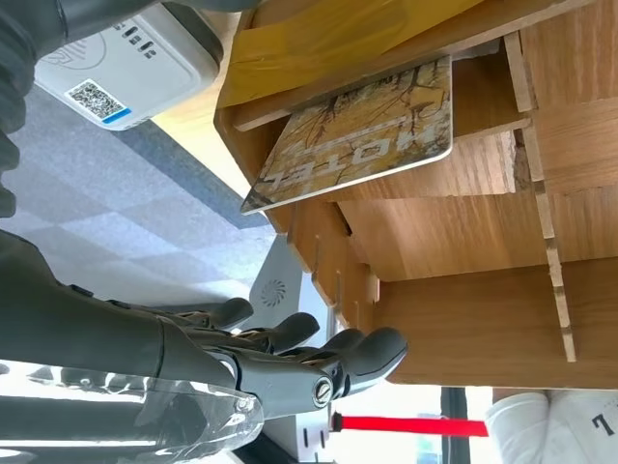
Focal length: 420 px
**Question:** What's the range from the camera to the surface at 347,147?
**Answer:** 0.10 meters.

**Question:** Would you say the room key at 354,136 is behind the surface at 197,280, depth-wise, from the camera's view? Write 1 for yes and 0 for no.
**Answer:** 0

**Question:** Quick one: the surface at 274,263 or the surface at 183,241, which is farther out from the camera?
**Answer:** The surface at 183,241.

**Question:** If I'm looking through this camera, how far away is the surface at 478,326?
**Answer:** 0.21 meters.

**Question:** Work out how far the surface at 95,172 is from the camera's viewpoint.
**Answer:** 1.71 meters.

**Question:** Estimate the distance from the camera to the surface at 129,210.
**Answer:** 1.97 meters.

